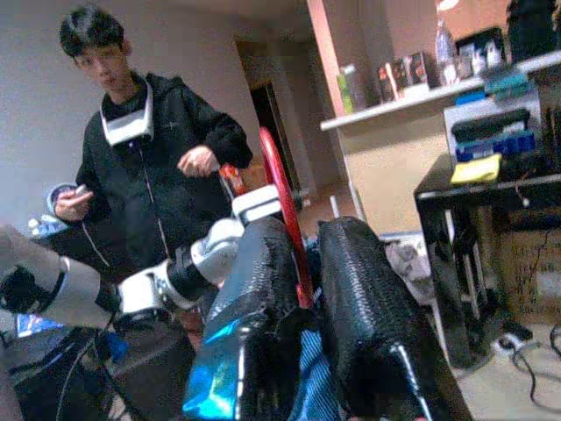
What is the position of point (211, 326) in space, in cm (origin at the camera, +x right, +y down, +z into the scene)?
(-1.2, 2.1, 6.1)

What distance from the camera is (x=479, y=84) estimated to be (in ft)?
4.57

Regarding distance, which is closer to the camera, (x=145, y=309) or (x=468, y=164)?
(x=145, y=309)

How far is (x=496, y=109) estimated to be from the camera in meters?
1.37

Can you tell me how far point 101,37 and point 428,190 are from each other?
3.649 ft

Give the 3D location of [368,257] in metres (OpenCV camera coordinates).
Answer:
(0.018, 0.010, 0.070)

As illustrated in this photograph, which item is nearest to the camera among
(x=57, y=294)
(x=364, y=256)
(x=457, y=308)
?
(x=364, y=256)

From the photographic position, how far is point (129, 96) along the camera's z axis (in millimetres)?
1206

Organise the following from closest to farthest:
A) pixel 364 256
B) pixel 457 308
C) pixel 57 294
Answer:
pixel 364 256, pixel 57 294, pixel 457 308

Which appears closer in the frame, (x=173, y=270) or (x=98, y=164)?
(x=173, y=270)

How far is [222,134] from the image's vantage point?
47.09 inches

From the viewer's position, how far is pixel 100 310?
1.250 ft

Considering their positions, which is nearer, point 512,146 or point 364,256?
point 364,256

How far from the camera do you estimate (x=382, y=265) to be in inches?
2.70

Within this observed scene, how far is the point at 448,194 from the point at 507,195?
15.7 cm

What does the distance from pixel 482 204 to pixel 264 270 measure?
1.16m

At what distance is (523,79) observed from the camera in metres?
1.28

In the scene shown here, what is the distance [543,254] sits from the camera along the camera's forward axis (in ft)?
4.06

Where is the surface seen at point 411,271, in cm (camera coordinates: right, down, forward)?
(50.9, 24.9, 136.9)

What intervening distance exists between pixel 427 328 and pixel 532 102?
5.237 ft

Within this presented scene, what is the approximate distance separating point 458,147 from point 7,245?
4.600 feet

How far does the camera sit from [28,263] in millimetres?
340
